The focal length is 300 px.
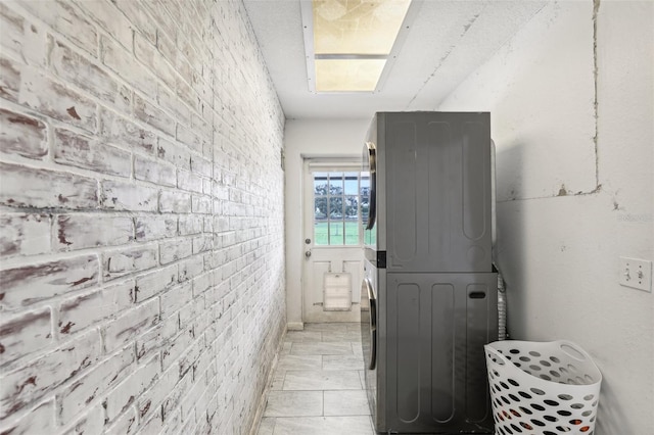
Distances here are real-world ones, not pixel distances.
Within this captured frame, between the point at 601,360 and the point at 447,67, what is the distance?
2126mm

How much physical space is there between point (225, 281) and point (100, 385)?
766mm

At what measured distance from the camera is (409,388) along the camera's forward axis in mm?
1687

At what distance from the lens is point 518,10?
1.75m

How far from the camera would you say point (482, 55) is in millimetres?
2221

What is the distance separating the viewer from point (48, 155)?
49cm

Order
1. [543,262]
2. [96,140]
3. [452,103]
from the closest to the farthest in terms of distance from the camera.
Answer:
[96,140], [543,262], [452,103]

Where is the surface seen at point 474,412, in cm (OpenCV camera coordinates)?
(82, 108, 169)

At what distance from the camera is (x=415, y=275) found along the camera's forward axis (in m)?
1.68

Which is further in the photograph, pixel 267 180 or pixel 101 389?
pixel 267 180

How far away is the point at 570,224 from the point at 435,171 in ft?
2.27

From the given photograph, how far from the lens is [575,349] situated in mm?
1402

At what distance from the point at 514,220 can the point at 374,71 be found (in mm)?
1528

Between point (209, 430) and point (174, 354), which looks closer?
point (174, 354)

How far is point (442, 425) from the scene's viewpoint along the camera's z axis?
1.70 meters

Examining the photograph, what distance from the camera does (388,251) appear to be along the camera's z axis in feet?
5.50

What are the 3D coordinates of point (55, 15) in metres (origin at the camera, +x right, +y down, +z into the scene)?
(-0.45, -0.33, 0.50)

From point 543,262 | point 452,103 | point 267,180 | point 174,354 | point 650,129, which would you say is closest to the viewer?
point 174,354

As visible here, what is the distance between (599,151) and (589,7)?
0.67 meters

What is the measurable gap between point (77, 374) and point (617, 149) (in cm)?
187

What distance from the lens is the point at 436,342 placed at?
1688 mm

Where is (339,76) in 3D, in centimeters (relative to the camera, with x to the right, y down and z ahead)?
(10, -116, 249)
